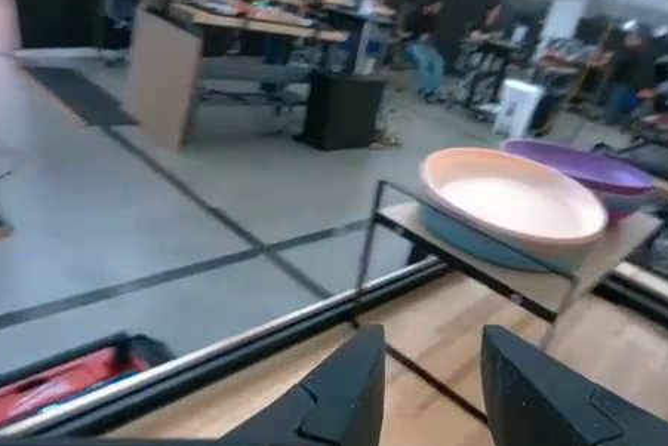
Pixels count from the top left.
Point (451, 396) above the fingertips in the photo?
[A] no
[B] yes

A

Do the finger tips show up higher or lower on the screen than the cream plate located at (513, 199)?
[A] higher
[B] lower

B

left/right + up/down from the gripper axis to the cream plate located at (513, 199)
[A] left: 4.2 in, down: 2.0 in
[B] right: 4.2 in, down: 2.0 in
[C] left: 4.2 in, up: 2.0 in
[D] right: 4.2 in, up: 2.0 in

B

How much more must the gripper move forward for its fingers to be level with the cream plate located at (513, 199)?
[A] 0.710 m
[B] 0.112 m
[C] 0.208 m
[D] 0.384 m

D

